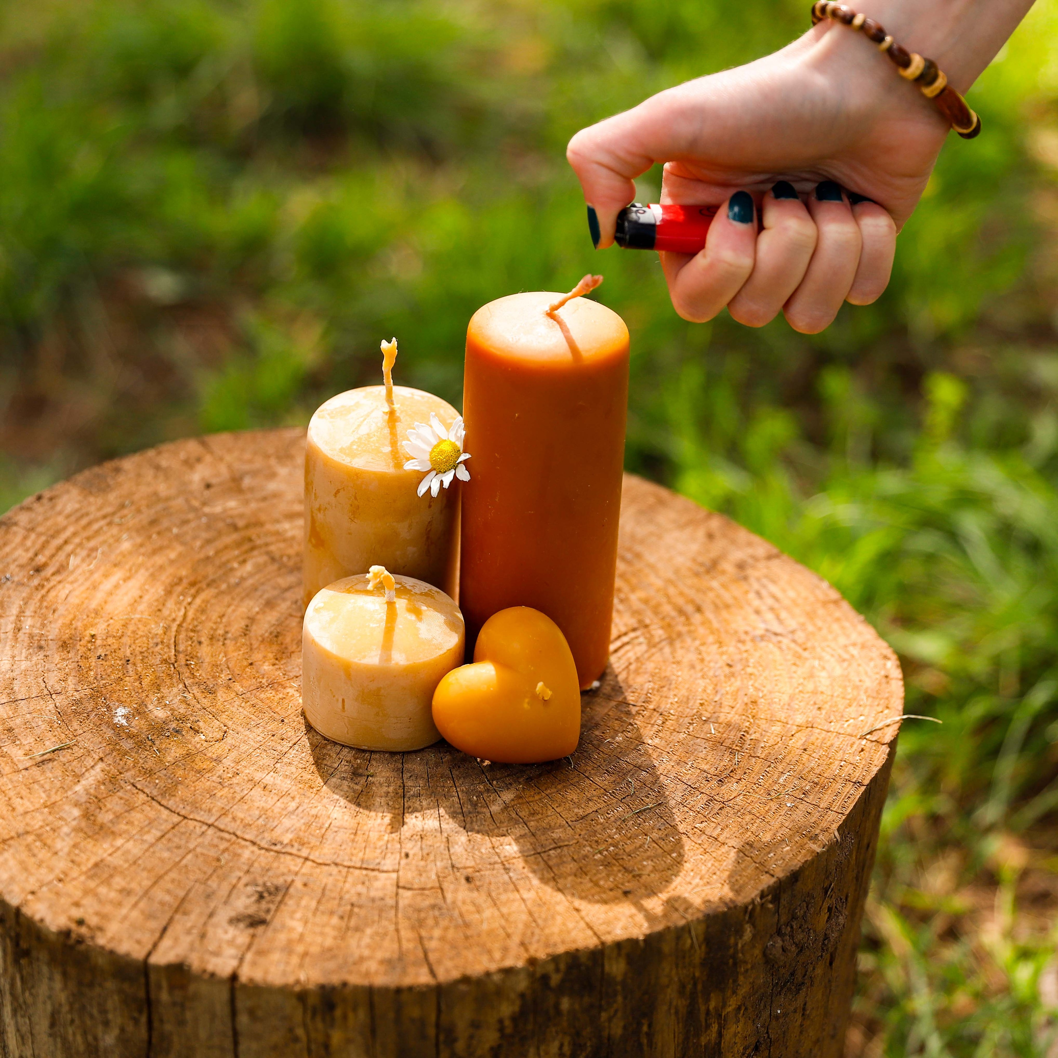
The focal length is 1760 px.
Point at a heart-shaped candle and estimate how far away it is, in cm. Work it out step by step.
Position in the image: (513, 692)
Edge pixels: (486, 759), (545, 615)
Size in the image = sqrt((545 - 486)^2 + (759 - 615)^2) = 156 px
Actual size ≈ 4.9 cm
Depth = focal length * actual size / size in the image = 1760 * 4.9 / 156 = 55.3 cm
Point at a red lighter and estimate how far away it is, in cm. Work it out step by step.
Position in the image: (663, 226)
Edge pixels: (617, 229), (711, 222)
Size in the image = sqrt((711 - 617)^2 + (229 - 222)^2) = 94 px
Actual size ≈ 3.0 cm
Depth = focal length * actual size / size in the image = 1760 * 3.0 / 94 = 56.2 cm
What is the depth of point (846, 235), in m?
0.548
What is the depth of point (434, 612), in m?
0.569
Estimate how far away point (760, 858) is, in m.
0.528
